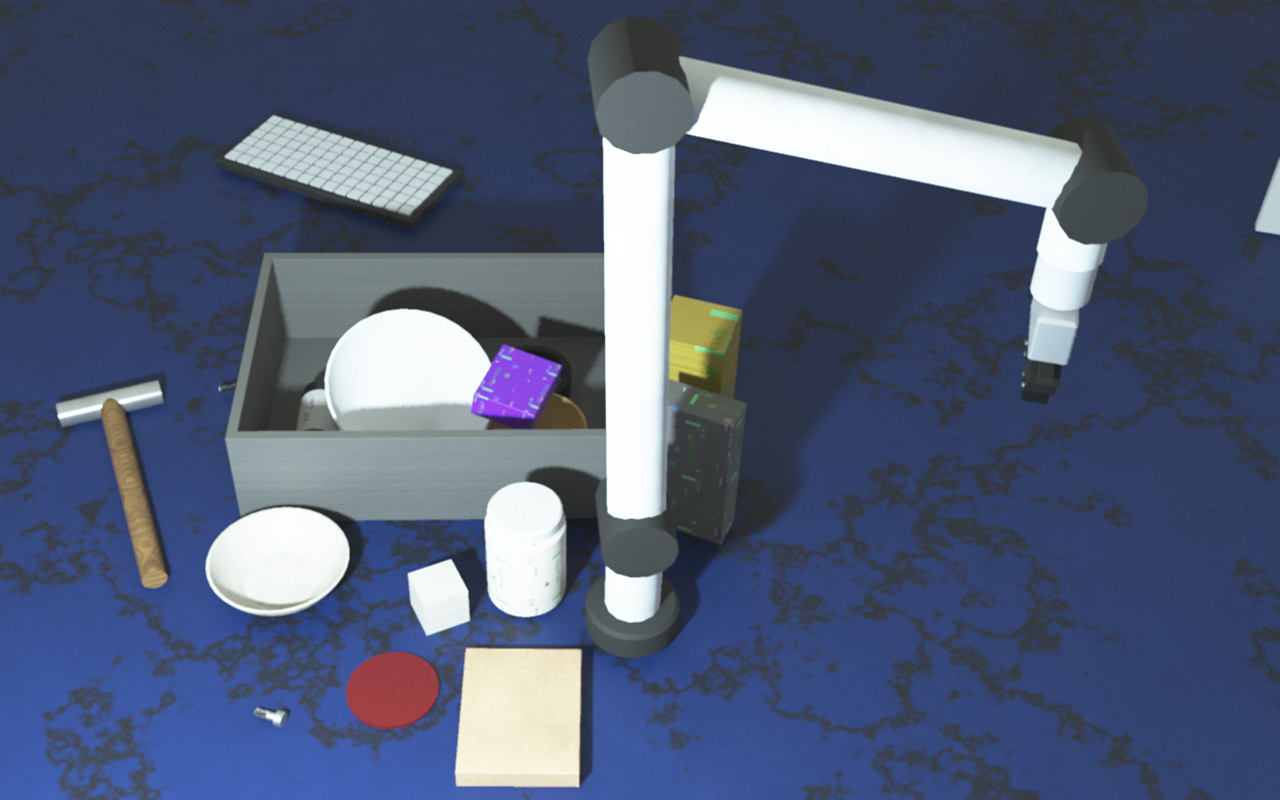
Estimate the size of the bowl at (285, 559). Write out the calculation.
Physical size: about 13.9 cm
Edges: (207, 575), (348, 547)
Apparent size = sqrt((348 - 207)^2 + (575 - 547)^2) = 144 px
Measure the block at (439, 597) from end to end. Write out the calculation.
Physical size: about 6.1 cm
Edges: (429, 567), (449, 627)
Apparent size = sqrt((449 - 429)^2 + (627 - 567)^2) = 63 px
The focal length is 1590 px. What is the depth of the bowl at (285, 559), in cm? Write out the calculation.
Depth = focal length * physical size / apparent size = 1590 * 13.9 / 144 = 153.5 cm
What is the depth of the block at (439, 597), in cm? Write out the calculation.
Depth = focal length * physical size / apparent size = 1590 * 6.1 / 63 = 154.0 cm
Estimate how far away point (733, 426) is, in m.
1.539
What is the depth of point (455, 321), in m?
1.859
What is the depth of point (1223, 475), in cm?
175.2
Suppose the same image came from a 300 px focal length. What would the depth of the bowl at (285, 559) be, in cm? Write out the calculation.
Depth = focal length * physical size / apparent size = 300 * 13.9 / 144 = 29.0 cm
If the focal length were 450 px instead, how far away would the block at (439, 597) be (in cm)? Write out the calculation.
Depth = focal length * physical size / apparent size = 450 * 6.1 / 63 = 43.6 cm
